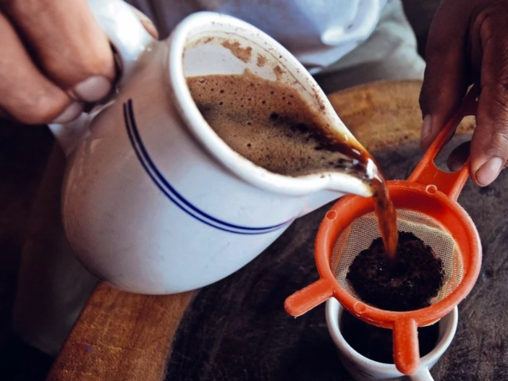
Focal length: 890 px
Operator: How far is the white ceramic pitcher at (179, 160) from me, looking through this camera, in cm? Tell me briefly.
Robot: The distance from the camera to the white ceramic pitcher at (179, 160) is 35.8 cm.
